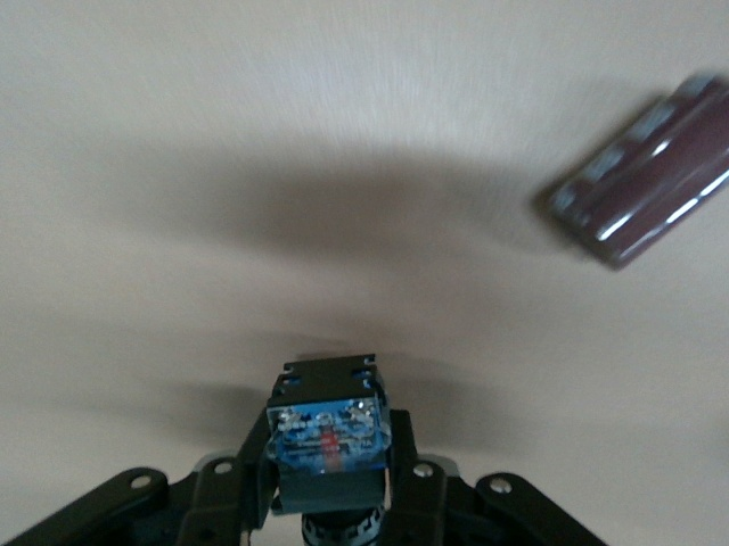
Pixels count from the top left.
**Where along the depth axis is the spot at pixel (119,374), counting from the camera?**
It's roughly 0.173 m from the lens.

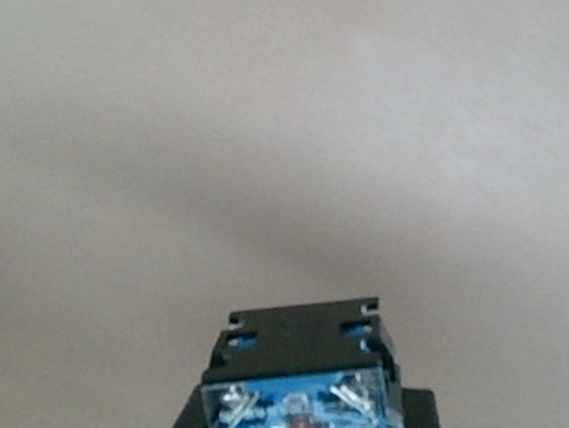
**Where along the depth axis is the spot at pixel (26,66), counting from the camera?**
It's roughly 0.467 m from the lens.

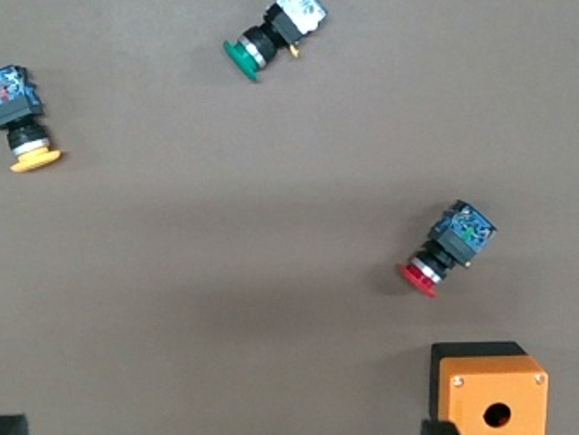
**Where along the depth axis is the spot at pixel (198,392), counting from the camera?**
It's roughly 0.587 m from the lens.

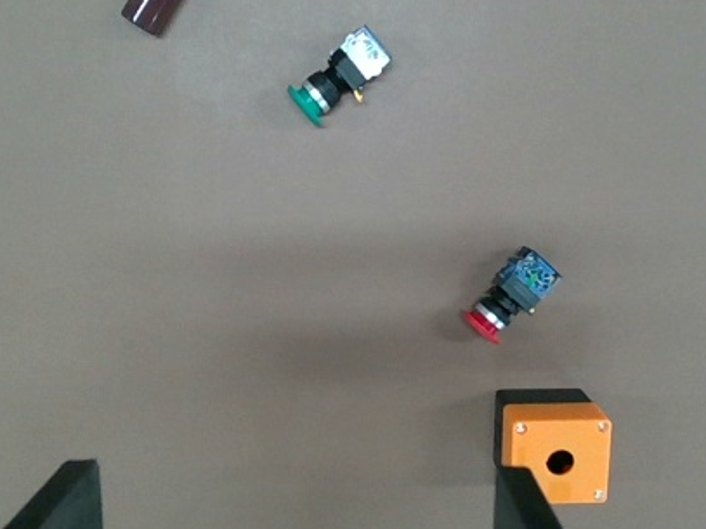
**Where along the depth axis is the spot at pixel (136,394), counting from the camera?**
It's roughly 0.584 m from the lens.

